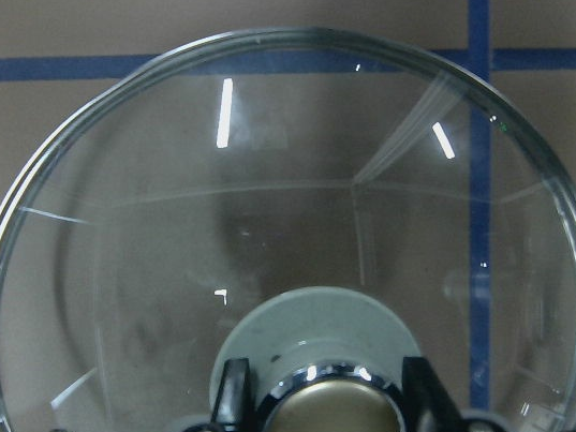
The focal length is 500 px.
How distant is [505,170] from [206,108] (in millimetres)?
141

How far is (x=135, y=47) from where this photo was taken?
0.705ft

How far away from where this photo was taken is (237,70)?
213 millimetres

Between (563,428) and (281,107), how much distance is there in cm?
18.3

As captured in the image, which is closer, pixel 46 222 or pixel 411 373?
pixel 411 373

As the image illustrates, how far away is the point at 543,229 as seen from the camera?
9.36 inches

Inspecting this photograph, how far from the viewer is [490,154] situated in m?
0.230

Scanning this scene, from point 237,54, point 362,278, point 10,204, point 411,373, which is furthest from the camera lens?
point 362,278

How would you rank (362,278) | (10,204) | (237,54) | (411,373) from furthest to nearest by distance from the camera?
1. (362,278)
2. (237,54)
3. (10,204)
4. (411,373)

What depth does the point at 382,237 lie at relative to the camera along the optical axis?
23.2 cm

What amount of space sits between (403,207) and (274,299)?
9.4 cm

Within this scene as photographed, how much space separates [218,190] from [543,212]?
0.154 meters

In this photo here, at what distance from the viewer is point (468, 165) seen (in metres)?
0.230

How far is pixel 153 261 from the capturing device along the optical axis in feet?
0.747

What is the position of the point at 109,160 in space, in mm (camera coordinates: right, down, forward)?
(-78, -25, 217)

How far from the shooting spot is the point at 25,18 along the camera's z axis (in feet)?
0.690

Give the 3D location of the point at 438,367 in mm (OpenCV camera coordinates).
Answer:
(73, 74, 244)

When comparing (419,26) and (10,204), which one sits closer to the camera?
(10,204)

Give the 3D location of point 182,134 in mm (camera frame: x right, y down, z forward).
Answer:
(-46, -36, 217)

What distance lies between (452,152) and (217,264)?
0.120 metres

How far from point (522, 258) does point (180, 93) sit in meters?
0.177

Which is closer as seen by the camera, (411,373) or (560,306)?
(411,373)

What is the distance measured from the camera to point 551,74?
0.230 metres
